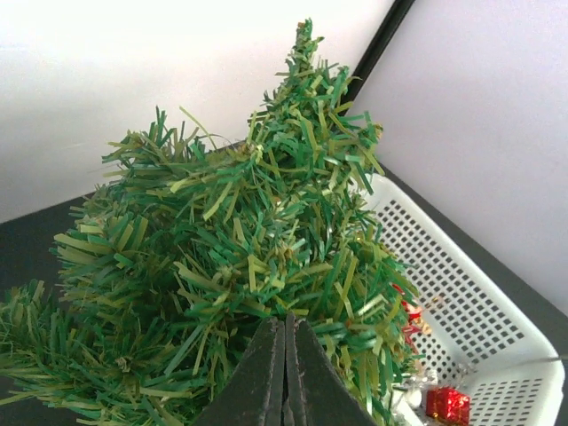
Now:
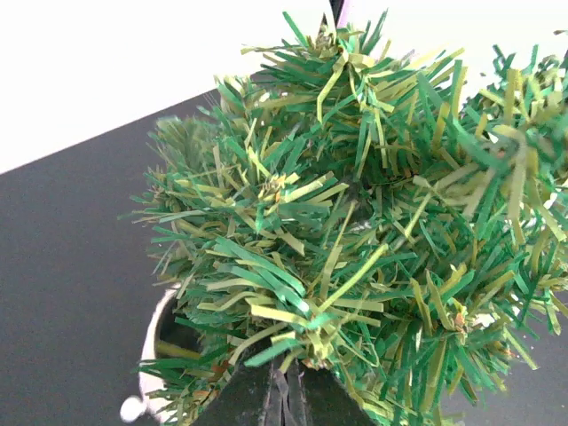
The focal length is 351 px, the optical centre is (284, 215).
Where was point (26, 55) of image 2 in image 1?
[64, 112]
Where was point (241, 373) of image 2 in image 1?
on the gripper
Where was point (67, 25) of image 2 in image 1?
[114, 84]
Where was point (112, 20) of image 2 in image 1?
[158, 81]
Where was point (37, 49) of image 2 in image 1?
[78, 106]
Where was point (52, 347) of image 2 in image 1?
out of view
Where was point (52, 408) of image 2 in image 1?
out of view
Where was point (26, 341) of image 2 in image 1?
out of view
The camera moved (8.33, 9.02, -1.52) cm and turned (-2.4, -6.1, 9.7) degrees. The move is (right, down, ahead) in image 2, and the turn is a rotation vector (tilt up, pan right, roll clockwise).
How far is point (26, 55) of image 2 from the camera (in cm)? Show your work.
Same point in image 1: (64, 112)
Lens distortion: small
With the camera's turn undone = (64, 112) rotated by (2.4, 6.1, -9.7) degrees = (97, 136)
Disparity in y = 136 - 55 = 81 px
Pixels from centre = 136 - 215 = -79 px
Depth = (focal length * move down - pixels from centre * move ahead) / disparity = (351 * 9.02 - (-79) * (-1.52)) / 81 = (3166.02 - 120.08) / 81 = 3045.94 / 81 = 37.6 cm
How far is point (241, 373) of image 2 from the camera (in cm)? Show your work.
Same point in image 1: it moves with the camera, so can't triangulate
Estimated depth: about 6.3 cm
